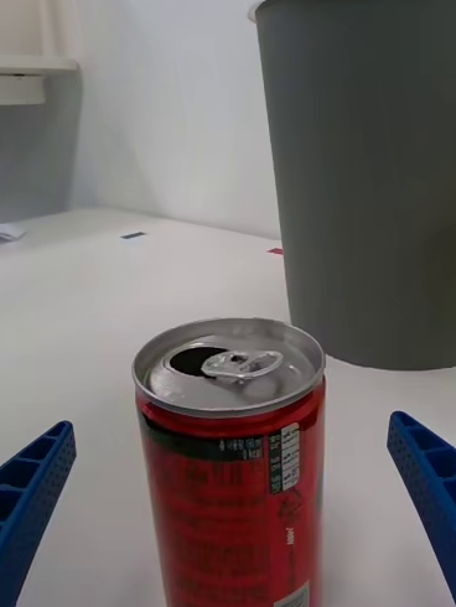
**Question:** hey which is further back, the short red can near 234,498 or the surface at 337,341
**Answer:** surface at 337,341

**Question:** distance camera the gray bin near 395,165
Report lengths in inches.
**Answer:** 10.3

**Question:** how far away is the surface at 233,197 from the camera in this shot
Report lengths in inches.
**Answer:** 27.4

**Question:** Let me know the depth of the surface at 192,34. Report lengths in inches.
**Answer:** 25.7

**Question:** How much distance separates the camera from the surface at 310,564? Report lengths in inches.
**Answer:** 5.4

